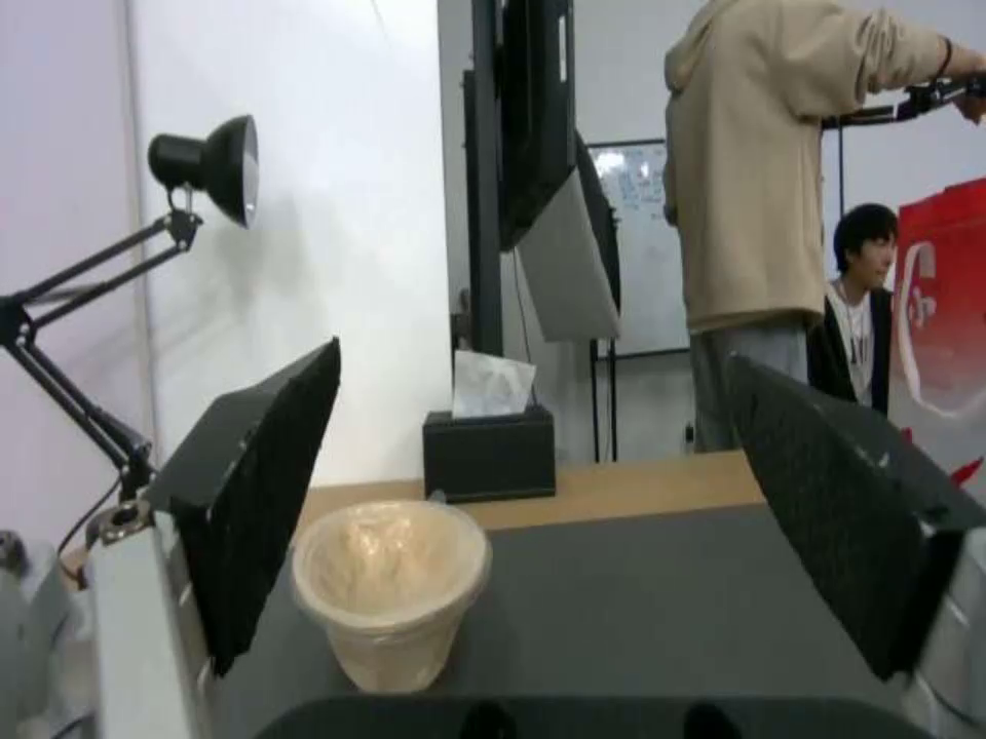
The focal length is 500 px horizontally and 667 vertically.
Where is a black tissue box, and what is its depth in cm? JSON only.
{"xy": [498, 458], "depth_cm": 74.7}
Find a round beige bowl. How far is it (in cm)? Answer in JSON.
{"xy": [388, 573], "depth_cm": 46.6}
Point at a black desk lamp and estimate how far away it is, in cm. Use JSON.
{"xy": [217, 165], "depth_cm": 69.1}
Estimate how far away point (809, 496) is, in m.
0.11
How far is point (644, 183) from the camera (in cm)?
286.0
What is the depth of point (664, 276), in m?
2.89
